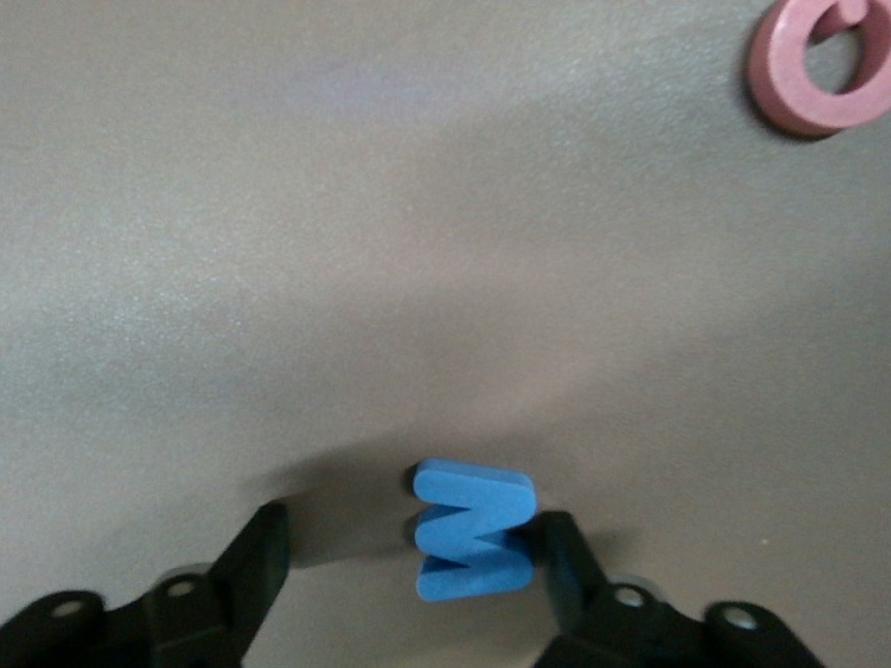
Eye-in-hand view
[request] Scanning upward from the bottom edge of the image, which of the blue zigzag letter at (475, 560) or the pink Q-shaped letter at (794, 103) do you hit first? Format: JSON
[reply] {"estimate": "the blue zigzag letter"}
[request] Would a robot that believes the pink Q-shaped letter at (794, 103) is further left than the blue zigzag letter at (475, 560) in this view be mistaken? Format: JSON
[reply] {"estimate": "yes"}
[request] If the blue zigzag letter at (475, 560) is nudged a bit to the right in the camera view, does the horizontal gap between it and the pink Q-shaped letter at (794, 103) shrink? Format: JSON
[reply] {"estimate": "yes"}
